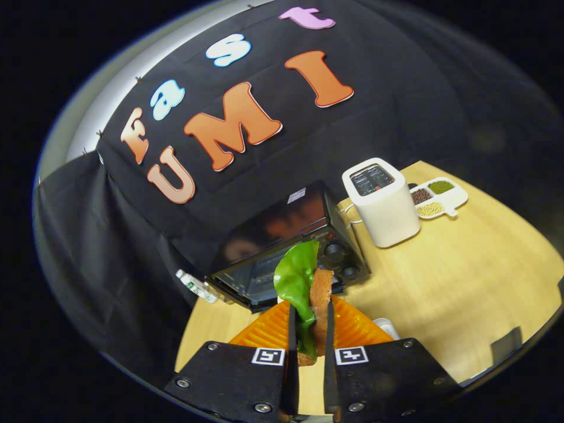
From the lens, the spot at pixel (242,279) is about 45.7 cm away.
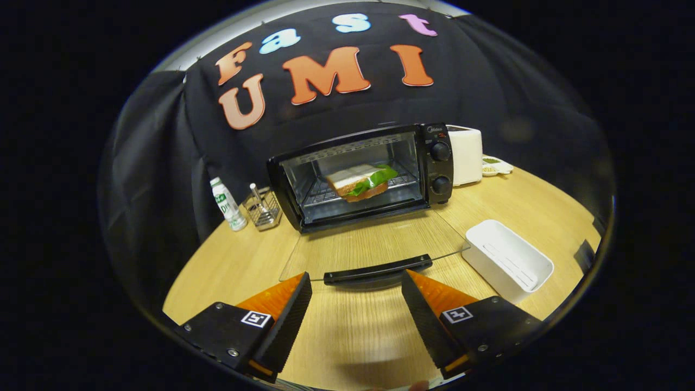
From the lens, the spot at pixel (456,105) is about 61.2 cm away.
